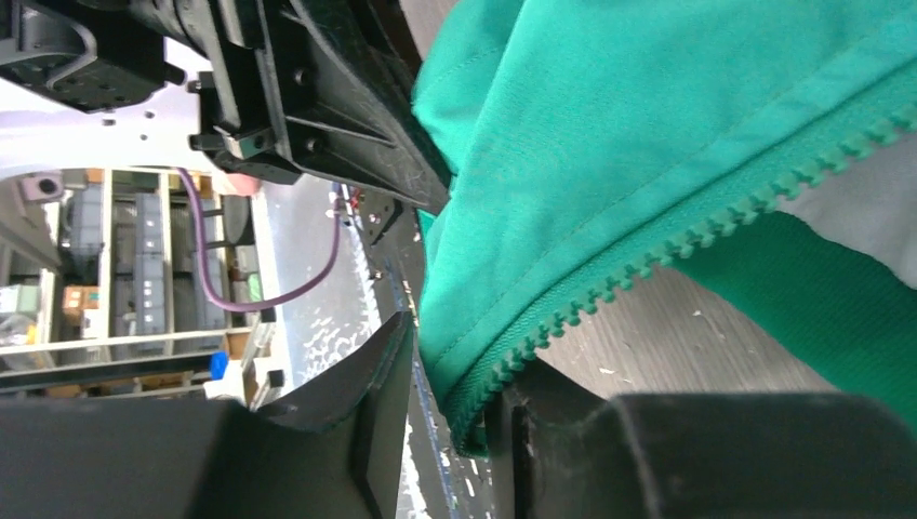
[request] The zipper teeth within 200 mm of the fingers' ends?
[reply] Yes
